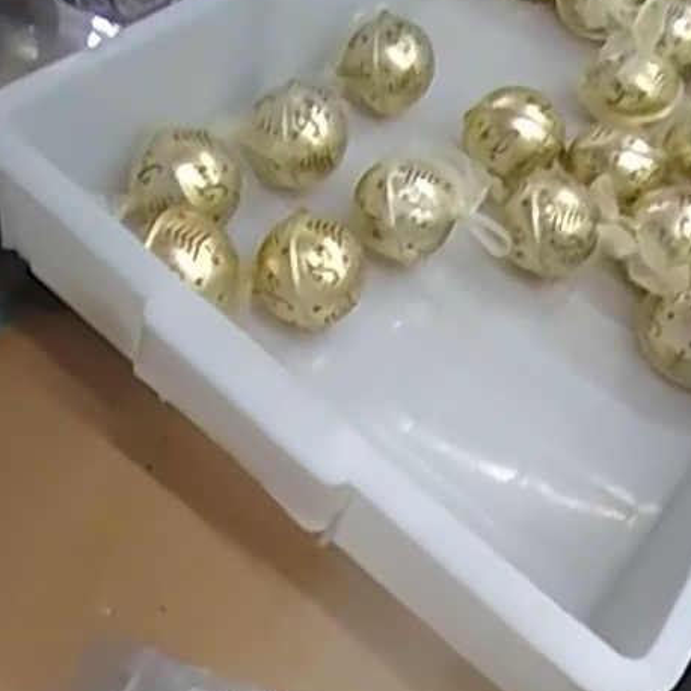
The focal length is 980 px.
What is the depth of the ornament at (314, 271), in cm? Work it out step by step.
Opposite edges: (329, 219), (288, 323)
Physical size ≈ 5.5 cm
Apparent size = √((329 - 288)² + (323 - 219)²) = 112 px
Distance from the camera = focal length · physical size / apparent size = 980 · 5.5 / 112 = 48.1 cm
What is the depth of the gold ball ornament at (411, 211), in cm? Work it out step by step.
Opposite edges: (404, 156), (405, 267)
Physical size ≈ 5.9 cm
Apparent size = √((405 - 404)² + (267 - 156)²) = 111 px
Distance from the camera = focal length · physical size / apparent size = 980 · 5.9 / 111 = 52.1 cm
